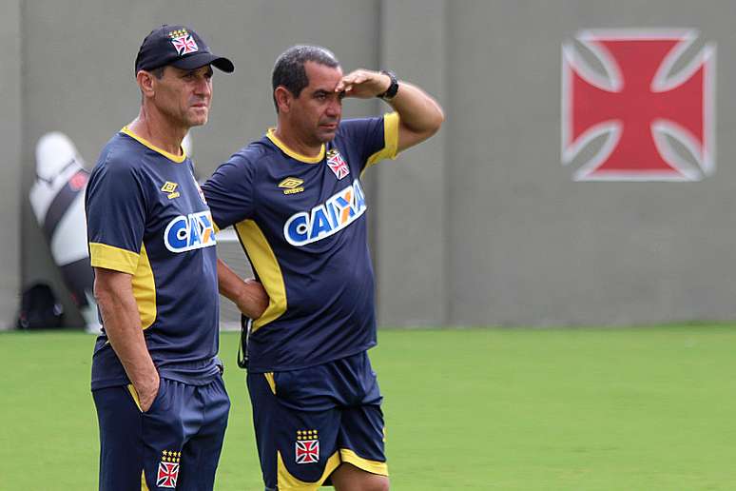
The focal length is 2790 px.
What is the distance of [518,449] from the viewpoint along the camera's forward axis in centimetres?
1491

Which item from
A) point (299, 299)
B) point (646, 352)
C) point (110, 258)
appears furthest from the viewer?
point (646, 352)

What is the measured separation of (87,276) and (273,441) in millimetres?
15123

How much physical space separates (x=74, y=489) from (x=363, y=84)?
3891mm

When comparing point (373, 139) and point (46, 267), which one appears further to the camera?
point (46, 267)

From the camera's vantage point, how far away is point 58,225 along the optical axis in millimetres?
25062

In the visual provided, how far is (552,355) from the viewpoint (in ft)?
74.0

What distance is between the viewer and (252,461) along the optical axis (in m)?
14.3

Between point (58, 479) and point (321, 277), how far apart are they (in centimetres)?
404

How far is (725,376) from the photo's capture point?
66.3 feet

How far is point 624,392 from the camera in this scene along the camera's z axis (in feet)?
61.4

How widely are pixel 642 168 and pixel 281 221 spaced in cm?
1699

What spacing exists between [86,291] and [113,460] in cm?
1708

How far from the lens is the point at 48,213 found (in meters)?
25.2

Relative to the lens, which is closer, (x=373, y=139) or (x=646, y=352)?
(x=373, y=139)

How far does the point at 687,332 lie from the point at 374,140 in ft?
50.8

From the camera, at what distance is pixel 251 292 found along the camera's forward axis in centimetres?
976

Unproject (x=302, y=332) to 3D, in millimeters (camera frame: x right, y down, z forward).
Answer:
(-229, 306, 9828)

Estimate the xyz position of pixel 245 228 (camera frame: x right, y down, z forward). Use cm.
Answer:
(-43, -6, 991)

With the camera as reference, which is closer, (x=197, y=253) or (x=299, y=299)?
(x=197, y=253)

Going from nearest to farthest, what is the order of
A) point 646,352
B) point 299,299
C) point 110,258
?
point 110,258, point 299,299, point 646,352

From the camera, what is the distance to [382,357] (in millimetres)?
22094

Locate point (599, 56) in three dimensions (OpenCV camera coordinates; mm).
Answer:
(2190, -1785, 26391)
